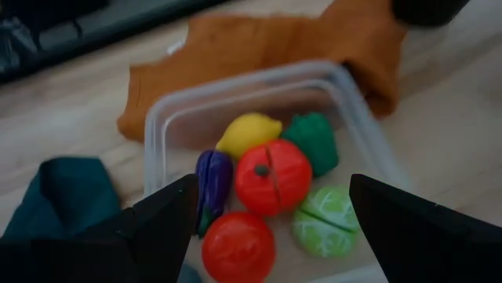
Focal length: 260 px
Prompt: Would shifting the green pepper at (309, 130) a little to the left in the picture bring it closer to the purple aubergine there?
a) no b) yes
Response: b

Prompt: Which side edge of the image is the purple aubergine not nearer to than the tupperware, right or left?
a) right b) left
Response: a

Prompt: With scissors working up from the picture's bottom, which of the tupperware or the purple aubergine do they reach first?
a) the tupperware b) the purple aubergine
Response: b

